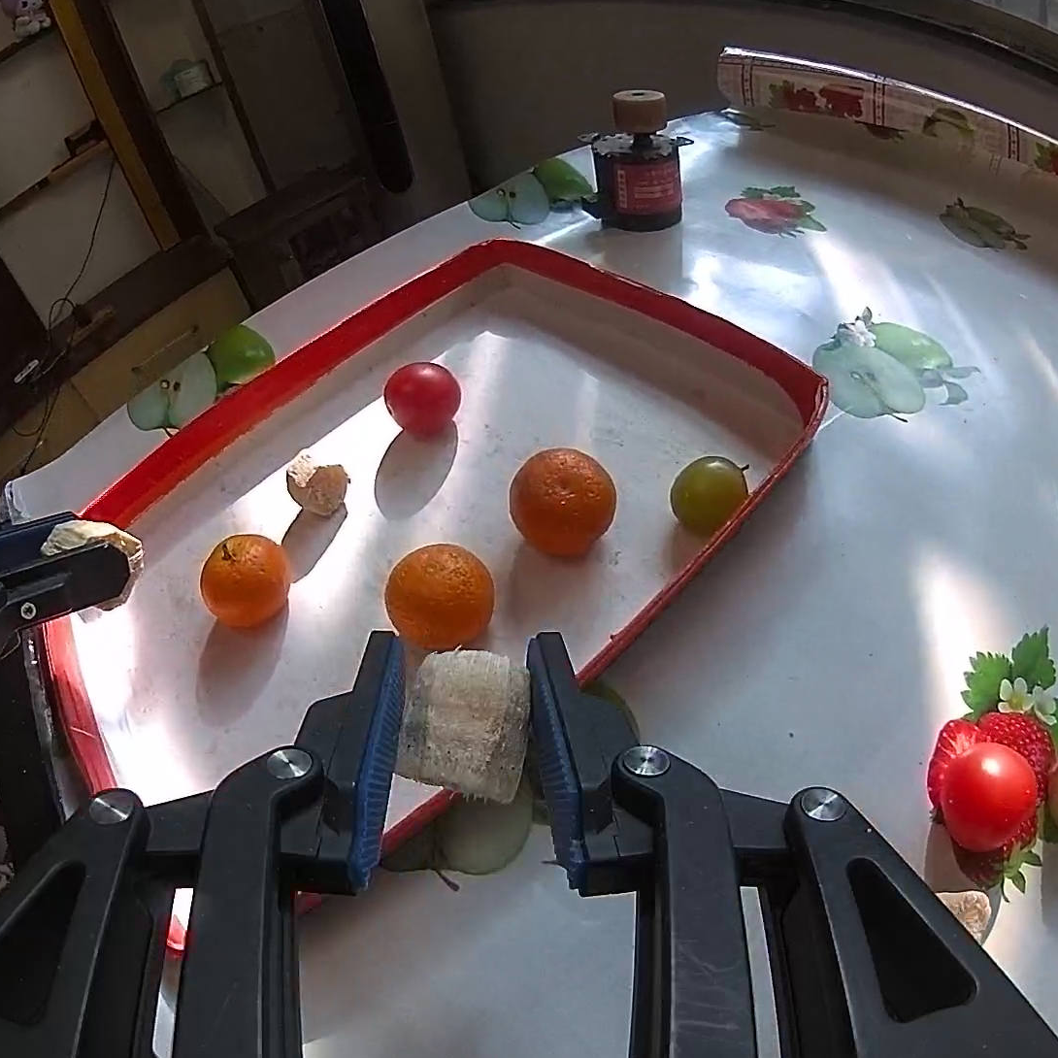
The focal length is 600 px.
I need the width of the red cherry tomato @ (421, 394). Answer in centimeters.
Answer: About 3.1 centimeters across.
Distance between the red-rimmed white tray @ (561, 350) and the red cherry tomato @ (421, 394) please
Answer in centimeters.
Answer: Around 7.9 centimeters.
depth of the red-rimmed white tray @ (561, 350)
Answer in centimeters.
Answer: It's about 28.3 centimeters away.
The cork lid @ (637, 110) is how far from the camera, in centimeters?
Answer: 29.6 centimeters.
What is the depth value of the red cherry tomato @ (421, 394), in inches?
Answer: The red cherry tomato @ (421, 394) sits about 9.8 inches away.
